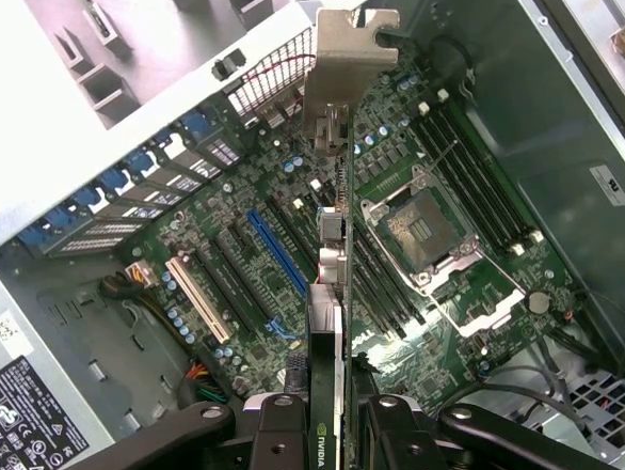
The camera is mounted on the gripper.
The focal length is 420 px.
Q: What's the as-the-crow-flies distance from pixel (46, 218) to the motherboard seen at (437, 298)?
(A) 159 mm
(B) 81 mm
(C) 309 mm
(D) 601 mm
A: C
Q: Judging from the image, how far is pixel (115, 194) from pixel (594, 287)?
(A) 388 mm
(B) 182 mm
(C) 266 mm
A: A
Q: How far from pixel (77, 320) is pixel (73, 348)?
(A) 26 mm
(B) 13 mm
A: A
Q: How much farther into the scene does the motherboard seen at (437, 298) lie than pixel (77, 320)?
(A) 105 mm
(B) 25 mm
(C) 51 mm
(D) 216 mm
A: A
